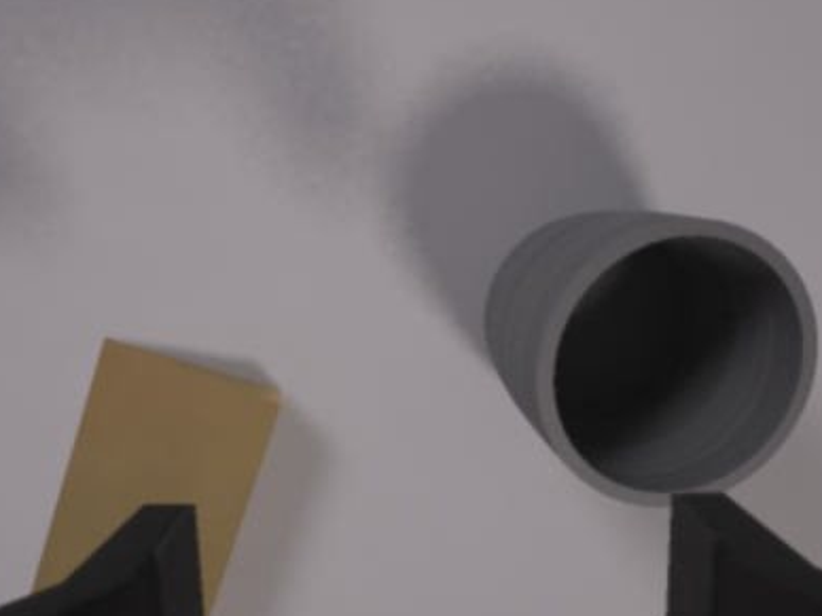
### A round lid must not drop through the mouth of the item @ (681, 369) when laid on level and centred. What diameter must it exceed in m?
0.062 m

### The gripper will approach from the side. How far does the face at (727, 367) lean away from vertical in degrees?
2 deg

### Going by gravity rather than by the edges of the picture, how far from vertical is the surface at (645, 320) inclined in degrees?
90 deg

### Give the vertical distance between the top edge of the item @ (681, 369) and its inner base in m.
0.060 m

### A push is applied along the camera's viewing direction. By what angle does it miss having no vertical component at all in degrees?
76 deg

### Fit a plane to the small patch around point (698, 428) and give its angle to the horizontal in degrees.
88 deg

